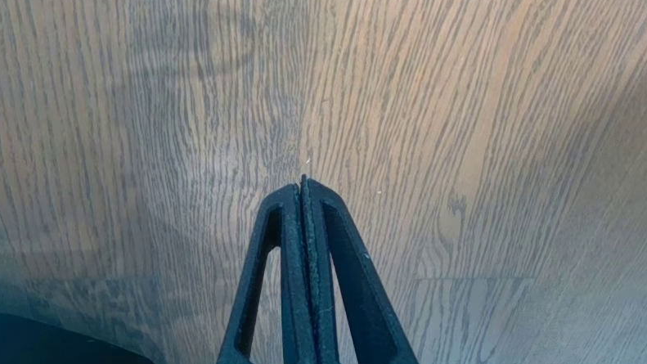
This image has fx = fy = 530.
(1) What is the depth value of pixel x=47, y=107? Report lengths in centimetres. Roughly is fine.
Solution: 38 cm
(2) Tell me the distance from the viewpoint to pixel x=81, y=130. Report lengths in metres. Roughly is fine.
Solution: 0.39 m
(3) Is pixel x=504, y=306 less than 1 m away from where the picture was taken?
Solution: yes
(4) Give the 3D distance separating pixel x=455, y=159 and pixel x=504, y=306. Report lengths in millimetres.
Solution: 203 mm
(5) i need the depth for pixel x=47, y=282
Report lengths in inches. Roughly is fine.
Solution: 18 in
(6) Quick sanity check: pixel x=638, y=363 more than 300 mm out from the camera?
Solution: yes
